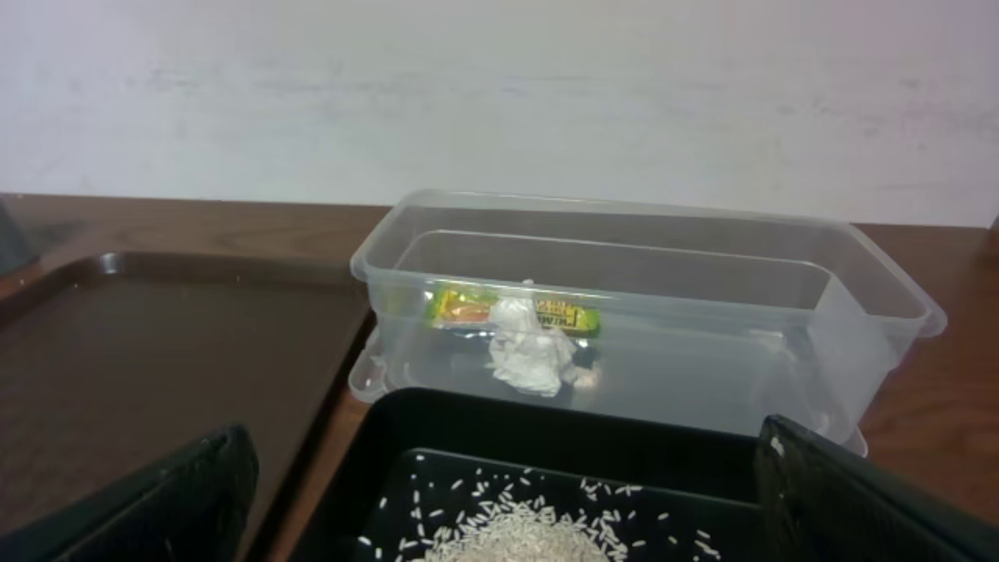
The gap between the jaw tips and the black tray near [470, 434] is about 20 centimeters.
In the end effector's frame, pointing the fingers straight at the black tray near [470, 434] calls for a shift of 1 centimeter left and 13 centimeters down.
